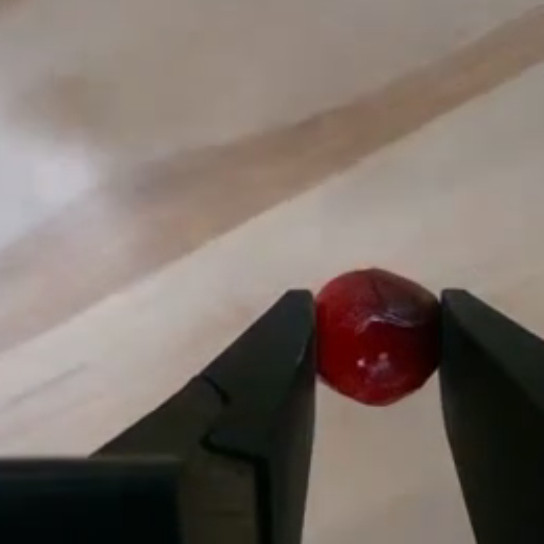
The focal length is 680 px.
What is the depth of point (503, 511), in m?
0.08
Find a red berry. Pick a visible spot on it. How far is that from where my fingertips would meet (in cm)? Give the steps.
Where the fingertips would meet: at (388, 325), depth ~ 11.0 cm
Red berry: at (378, 313), depth ~ 10.3 cm
Forward = object depth - fingertip depth = 10.3 - 11.0 = -0.7 cm
Right of the fingertips ~ -0.2 cm
Down from the fingertips ~ -0.3 cm
Distance = sqrt(forward**2 + right**2 + down**2) = sqrt((-0.7)**2 + (-0.2)**2 + (-0.3)**2) = 0.8 cm
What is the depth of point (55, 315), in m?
0.15
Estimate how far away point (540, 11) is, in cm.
12.8
